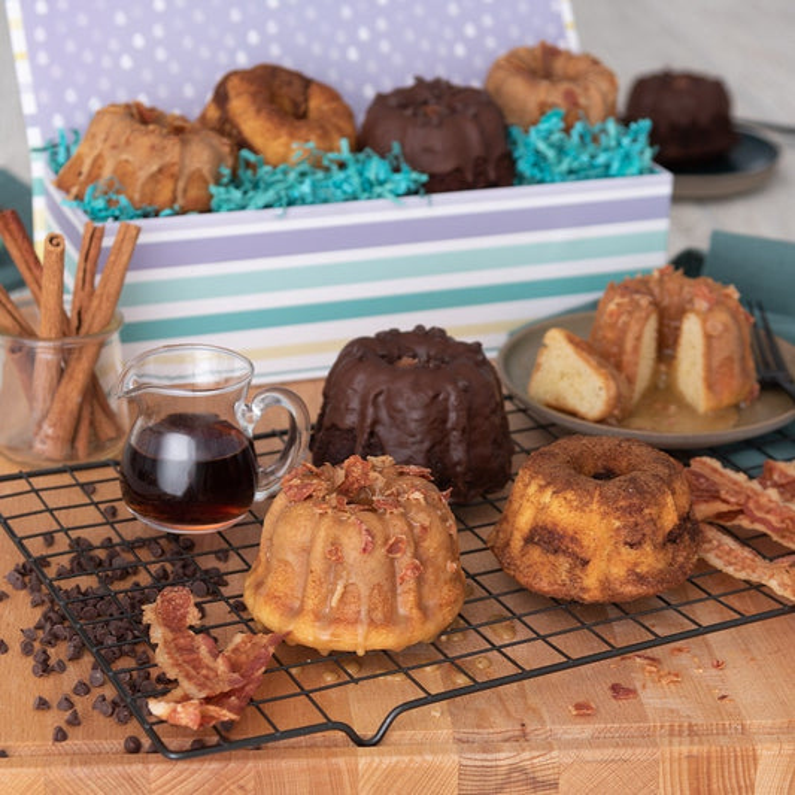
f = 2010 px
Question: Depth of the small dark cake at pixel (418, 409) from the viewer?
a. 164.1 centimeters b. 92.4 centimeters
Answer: b

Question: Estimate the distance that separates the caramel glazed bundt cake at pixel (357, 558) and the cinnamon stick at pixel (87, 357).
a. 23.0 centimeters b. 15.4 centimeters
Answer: a

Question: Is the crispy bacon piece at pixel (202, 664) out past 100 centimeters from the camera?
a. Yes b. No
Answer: b

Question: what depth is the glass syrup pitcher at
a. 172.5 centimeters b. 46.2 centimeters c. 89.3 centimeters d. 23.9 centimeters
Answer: c

